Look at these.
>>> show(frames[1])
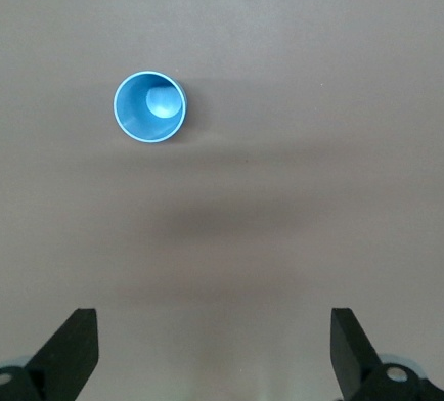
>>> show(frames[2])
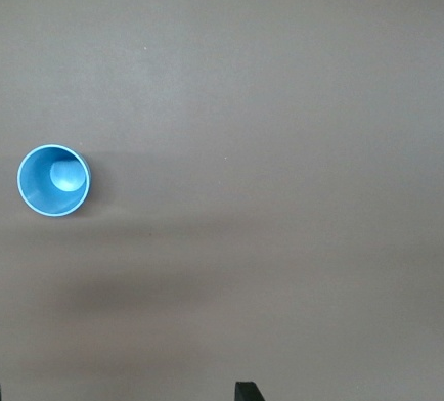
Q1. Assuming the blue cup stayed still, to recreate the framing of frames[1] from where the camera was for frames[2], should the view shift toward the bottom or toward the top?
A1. Toward the bottom.

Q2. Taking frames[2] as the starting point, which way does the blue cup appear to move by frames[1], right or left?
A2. Right.

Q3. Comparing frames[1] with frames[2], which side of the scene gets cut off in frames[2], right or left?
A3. Left.

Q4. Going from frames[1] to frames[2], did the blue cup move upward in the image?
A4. No.

